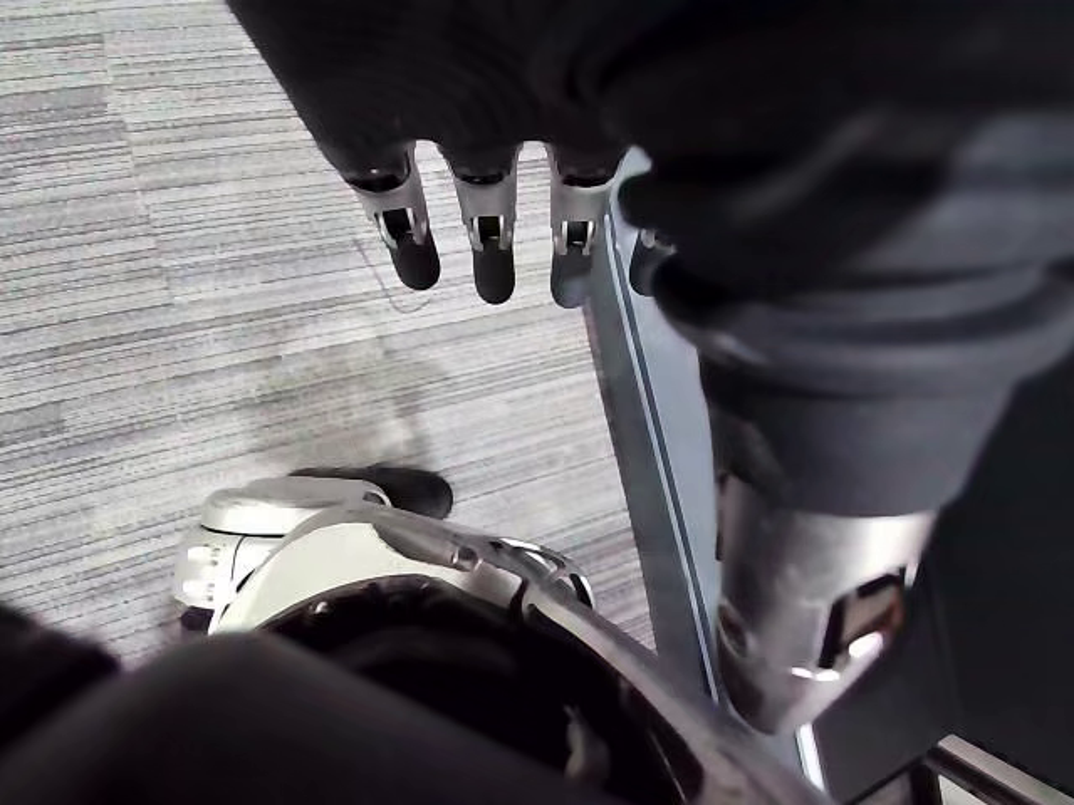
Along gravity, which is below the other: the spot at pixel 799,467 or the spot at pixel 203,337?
the spot at pixel 203,337
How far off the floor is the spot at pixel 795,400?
56.9cm
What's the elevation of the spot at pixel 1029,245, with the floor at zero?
58.8cm
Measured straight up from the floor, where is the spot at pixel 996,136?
59.2cm
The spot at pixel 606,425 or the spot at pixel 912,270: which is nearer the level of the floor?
the spot at pixel 606,425
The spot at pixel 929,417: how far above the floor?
57.7cm
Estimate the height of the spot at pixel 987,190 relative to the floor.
59.0cm
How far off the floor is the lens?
62.4cm
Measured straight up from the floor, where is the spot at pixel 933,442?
57.5cm
